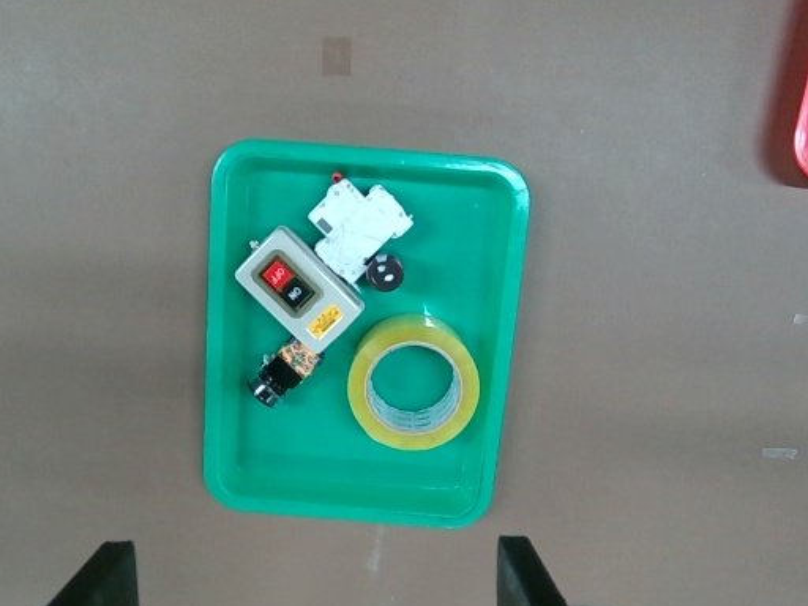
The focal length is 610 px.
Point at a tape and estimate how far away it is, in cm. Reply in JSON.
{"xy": [433, 426], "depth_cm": 52.7}
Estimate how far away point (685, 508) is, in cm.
58.1
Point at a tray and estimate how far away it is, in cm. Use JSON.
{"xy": [295, 458], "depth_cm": 58.2}
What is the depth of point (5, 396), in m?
0.58
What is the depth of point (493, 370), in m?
0.53
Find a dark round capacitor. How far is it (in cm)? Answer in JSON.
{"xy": [387, 273], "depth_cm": 49.3}
